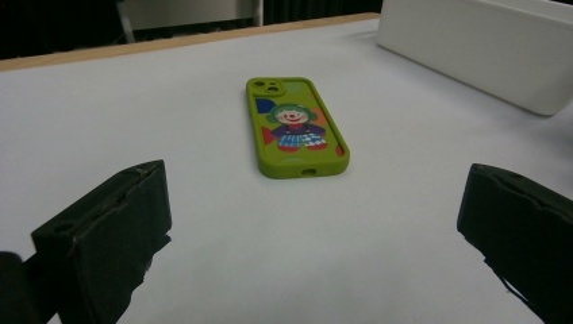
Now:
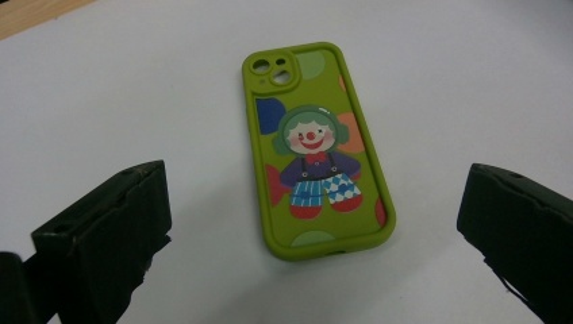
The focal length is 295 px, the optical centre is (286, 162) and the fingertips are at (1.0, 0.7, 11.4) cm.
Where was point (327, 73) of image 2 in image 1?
[303, 91]
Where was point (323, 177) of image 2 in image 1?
[300, 134]
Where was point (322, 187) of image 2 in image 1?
[300, 138]
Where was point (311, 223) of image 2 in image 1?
[292, 154]
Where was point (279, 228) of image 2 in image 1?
[270, 155]
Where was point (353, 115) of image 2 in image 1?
[320, 109]
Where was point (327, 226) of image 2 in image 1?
[304, 156]
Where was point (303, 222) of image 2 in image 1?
[287, 153]
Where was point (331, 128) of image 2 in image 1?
[306, 114]
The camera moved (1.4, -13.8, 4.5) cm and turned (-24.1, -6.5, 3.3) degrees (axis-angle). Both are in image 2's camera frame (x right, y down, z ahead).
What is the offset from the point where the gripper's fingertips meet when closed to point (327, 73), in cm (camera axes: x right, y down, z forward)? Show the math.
In image 1: (303, 91)
Lens distortion: small
Without the rotation = (303, 91) rotated by (24.1, 6.5, -3.3) degrees = (336, -70)
Parallax in y = -70 - 73 = -143 px
Pixels from centre = -70 - 162 = -232 px
Depth = (focal length * move down - pixels from centre * move ahead) / parallax = (295 * (-13.8) - (-232) * 4.5) / (-143) = (-4071 - (-1044)) / (-143) = -3027 / (-143) = 21.2 cm
Right of the camera = (x - centre x) * depth / focal length = (327 - 286) * 21.2 / 295 = 2.9 cm
Down from the camera = (y - centre y) * depth / focal length = (73 - 162) * 21.2 / 295 = -6.4 cm
From the fingertips = (right, down, depth) - fingertips = (2.9, -6.4, 21.2) - (1.0, 0.7, 11.4) = (1.9, -7.1, 9.8) cm
Would the fingertips close on that exact spot? no
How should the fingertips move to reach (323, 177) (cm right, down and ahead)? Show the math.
In image 1: (300, 134)
Lens distortion: small
Without the rotation = (300, 134) rotated by (24.1, 6.5, -3.3) degrees = (333, -8)
Parallax in y = -8 - 177 = -185 px
Pixels from centre = -8 - 162 = -170 px
Depth = (focal length * move down - pixels from centre * move ahead) / parallax = (295 * (-13.8) - (-170) * 4.5) / (-185) = (-4071 - (-765)) / (-185) = -3306 / (-185) = 17.9 cm
Right of the camera = (x - centre x) * depth / focal length = (323 - 286) * 17.9 / 295 = 2.2 cm
Down from the camera = (y - centre y) * depth / focal length = (177 - 162) * 17.9 / 295 = 0.9 cm
From the fingertips = (right, down, depth) - fingertips = (2.2, 0.9, 17.9) - (1.0, 0.7, 11.4) = (1.2, 0.2, 6.5) cm
Would the fingertips close on that exact spot? no
